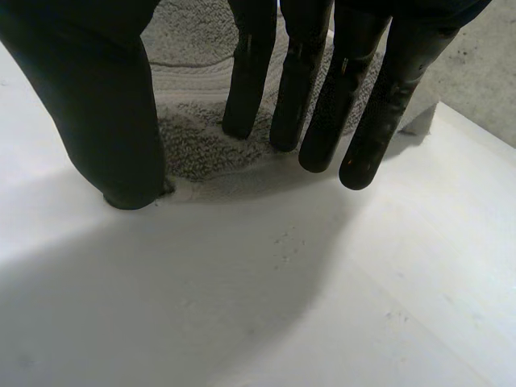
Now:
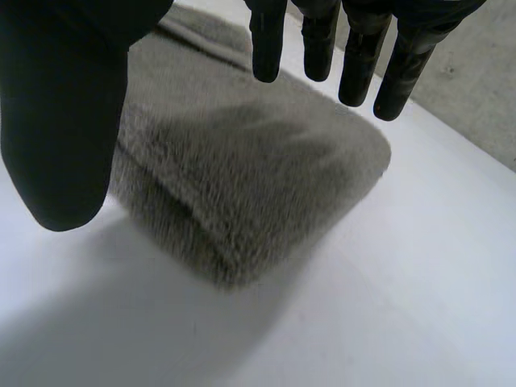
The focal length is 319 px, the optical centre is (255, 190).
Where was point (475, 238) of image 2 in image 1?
[505, 234]
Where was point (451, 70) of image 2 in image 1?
[464, 53]
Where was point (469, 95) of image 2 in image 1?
[486, 80]
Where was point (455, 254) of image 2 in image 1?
[482, 252]
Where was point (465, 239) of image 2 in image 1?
[493, 234]
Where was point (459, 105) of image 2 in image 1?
[474, 91]
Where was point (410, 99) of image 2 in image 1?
[419, 87]
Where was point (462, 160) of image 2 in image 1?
[481, 150]
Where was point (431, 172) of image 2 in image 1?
[447, 159]
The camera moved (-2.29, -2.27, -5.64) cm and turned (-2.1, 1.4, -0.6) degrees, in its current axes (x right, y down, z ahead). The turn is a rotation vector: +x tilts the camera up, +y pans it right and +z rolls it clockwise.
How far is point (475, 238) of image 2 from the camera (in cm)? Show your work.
Match in image 1: (505, 234)
Lens distortion: small
Corrected for the turn = (505, 234) rotated by (2.1, -1.4, 0.6) degrees = (491, 224)
Parallax in x = 491 - 475 = 16 px
Pixels from centre = 491 - 255 = 236 px
Depth = (focal length × move right - pixels from centre × move ahead) / parallax = (319 × (-2.29) - 236 × (-5.64)) / 16 = (-730.51 - (-1331.04)) / 16 = 600.53 / 16 = 37.5 cm
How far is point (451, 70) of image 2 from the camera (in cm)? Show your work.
Match in image 1: (464, 53)
Lens distortion: small
Corrected for the turn = (464, 53) rotated by (2.1, -1.4, 0.6) degrees = (458, 43)
Parallax in y = 43 - 70 = -27 px
Pixels from centre = 43 - 190 = -147 px
Depth = (focal length × move down - pixels from centre × move ahead) / parallax = (319 × (-2.27) - (-147) × (-5.64)) / (-27) = (-724.13 - 829.08) / (-27) = -1553.21 / (-27) = 57.5 cm
